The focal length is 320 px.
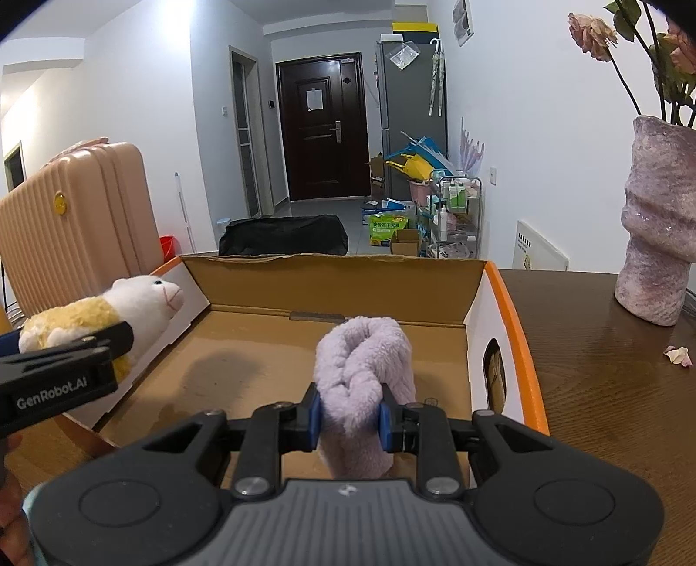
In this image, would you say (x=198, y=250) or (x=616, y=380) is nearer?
(x=616, y=380)

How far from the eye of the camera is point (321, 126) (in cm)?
406.3

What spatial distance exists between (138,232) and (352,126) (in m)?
4.214

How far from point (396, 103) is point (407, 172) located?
63.8cm

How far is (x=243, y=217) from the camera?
3178mm

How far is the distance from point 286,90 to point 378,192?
6.343 feet

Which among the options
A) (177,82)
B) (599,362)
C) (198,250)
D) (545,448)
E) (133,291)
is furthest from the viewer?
(198,250)

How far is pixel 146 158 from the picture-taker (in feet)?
7.299

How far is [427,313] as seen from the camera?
290mm

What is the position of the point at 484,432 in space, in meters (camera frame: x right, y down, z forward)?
(0.036, 0.039, 0.074)

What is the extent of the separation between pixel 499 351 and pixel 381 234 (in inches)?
90.11

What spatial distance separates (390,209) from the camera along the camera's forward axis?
2.585 metres

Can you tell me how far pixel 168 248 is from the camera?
2515mm

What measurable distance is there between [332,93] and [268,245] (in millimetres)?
3643

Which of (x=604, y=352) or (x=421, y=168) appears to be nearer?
(x=604, y=352)

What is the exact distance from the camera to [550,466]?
0.171 ft

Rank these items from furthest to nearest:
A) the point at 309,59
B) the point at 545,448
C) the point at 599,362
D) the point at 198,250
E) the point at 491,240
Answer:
the point at 309,59
the point at 198,250
the point at 491,240
the point at 599,362
the point at 545,448

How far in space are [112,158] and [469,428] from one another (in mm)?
457

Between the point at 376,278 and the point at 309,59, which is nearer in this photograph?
the point at 376,278

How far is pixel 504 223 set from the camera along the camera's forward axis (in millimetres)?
1378

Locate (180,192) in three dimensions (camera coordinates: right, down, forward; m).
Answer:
(-1.381, -0.775, 2.373)

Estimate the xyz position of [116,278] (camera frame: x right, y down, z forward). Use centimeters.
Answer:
(-29.1, -1.3, 33.2)

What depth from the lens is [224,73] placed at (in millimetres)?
2472
